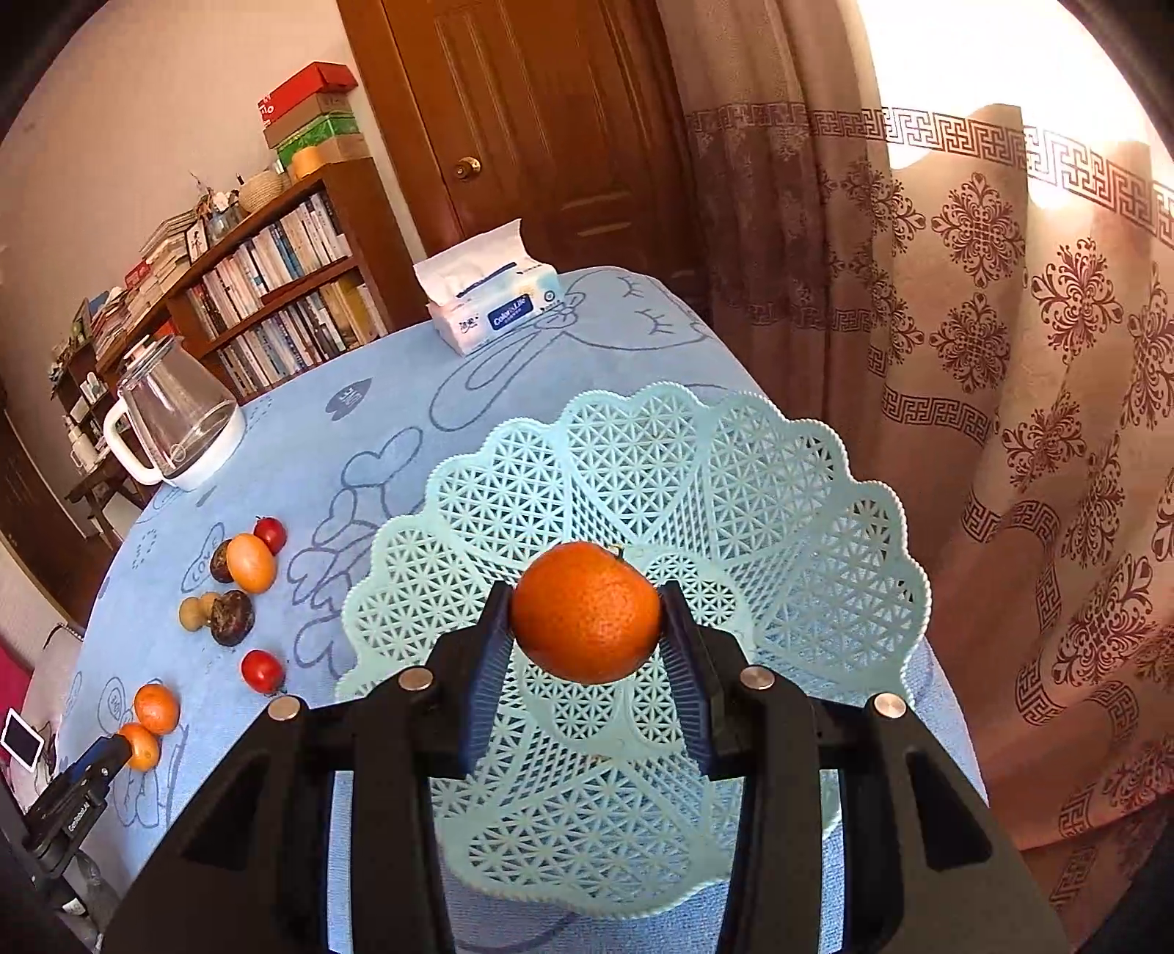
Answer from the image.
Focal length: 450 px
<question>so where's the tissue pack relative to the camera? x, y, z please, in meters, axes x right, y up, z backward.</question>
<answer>(-0.102, 0.204, -0.427)</answer>
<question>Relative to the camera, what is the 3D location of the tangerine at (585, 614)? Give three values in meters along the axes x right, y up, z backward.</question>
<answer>(0.001, -0.032, -0.103)</answer>
